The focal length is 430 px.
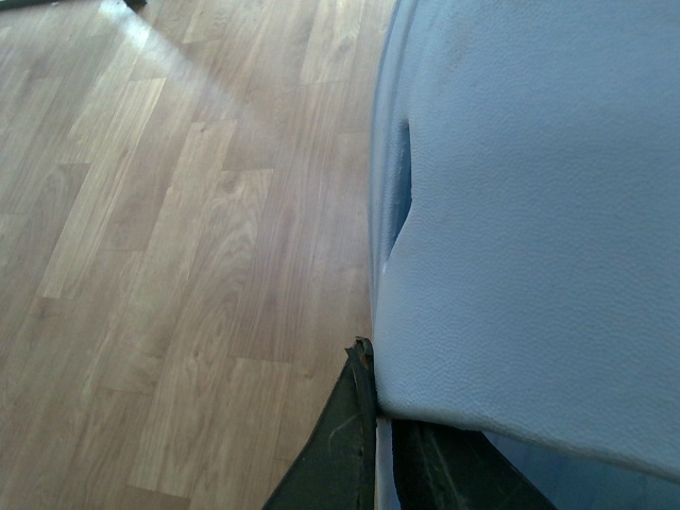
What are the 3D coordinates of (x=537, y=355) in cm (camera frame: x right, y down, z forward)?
(2.9, 1.4, 6.2)

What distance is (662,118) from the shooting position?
2.39 inches

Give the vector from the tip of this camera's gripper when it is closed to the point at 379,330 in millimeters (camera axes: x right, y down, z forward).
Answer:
(-1, -8, -19)

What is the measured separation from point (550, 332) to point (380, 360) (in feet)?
0.103

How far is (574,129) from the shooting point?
0.065 m

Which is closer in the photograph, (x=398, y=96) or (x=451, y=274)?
(x=451, y=274)

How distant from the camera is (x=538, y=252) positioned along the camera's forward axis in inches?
2.52

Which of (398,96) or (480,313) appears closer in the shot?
(480,313)

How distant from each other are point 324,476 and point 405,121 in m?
0.067

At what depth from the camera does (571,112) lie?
66 millimetres

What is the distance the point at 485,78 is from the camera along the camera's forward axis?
74 millimetres

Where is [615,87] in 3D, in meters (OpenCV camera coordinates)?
(0.042, -0.026, 0.064)

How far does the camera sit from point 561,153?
2.57 inches

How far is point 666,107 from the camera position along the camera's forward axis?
6.1cm

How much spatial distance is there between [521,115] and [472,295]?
0.101 ft

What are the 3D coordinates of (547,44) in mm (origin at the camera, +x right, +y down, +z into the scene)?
(35, -36, 70)

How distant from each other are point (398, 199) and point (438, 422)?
0.143ft

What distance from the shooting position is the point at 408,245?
77 millimetres

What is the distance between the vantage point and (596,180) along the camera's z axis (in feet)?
0.205

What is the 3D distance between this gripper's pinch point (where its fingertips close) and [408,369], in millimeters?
29

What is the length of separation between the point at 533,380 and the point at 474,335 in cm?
1.1

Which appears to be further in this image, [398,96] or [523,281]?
[398,96]
